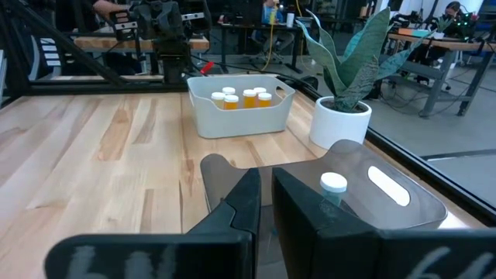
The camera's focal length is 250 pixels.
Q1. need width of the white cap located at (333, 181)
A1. Something like 2.7 centimetres.

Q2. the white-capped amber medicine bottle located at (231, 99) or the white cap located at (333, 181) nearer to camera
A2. The white cap is closer to the camera.

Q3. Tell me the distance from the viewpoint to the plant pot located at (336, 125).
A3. 42.7 centimetres or so.

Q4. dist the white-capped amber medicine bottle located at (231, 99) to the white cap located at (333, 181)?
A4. I'd say 27.8 centimetres.

